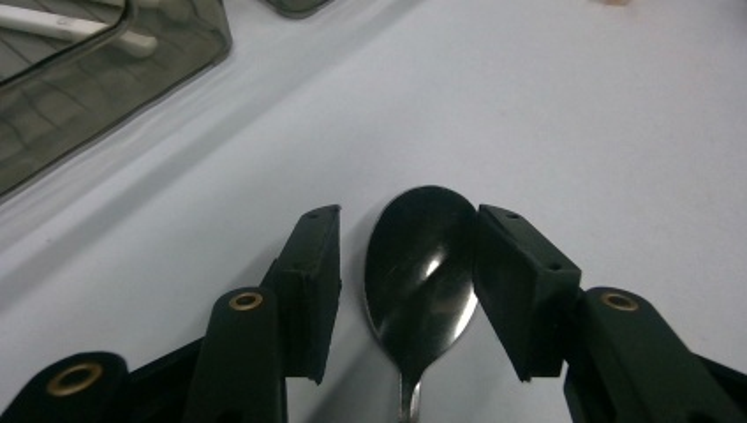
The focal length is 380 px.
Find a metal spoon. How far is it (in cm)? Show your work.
Pixel: (423, 265)
Edge pixels: (421, 187), (421, 379)
Size in pixels = 379 − 187 = 192 px
Actual size ≈ 5.1 cm
Depth = focal length × actual size ÷ size in pixels = 380 × 5.1 ÷ 192 = 10.1 cm
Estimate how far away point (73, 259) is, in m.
0.111
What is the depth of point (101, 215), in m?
0.118
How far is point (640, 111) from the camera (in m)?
0.166
